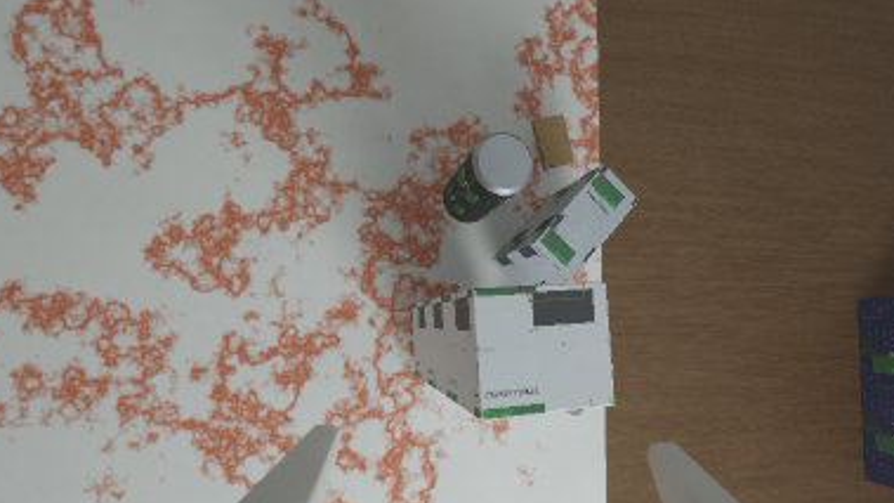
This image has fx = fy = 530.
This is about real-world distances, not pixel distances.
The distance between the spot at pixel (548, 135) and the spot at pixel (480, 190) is 17.9 centimetres.
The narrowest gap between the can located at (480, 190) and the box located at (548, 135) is 6.8 centimetres.
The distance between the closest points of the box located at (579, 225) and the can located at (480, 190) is 3.7 centimetres.
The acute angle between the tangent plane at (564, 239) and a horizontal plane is 0°.
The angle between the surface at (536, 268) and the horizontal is 90°.
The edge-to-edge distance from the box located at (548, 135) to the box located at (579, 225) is 3.1 centimetres.
